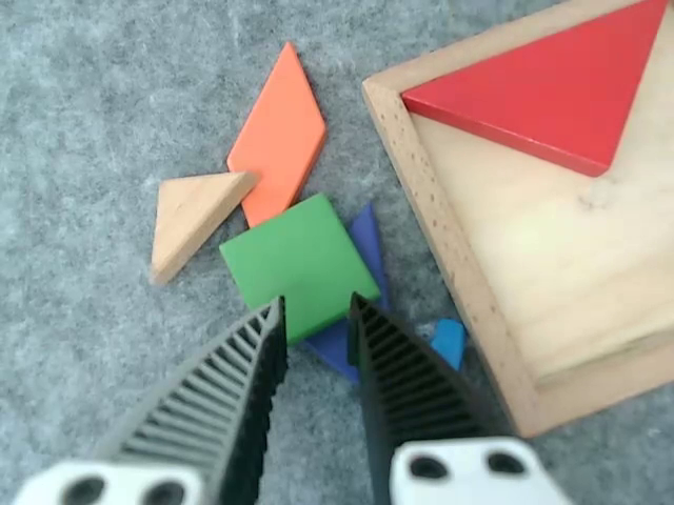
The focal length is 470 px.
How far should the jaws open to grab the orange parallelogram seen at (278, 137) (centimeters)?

2.7 cm

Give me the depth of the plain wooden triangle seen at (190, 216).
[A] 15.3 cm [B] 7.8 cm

A

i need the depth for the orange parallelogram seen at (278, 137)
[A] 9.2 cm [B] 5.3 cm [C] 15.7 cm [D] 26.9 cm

C

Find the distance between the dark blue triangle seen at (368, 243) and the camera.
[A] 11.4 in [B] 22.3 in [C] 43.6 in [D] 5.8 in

D

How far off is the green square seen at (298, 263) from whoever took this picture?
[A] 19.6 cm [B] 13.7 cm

B

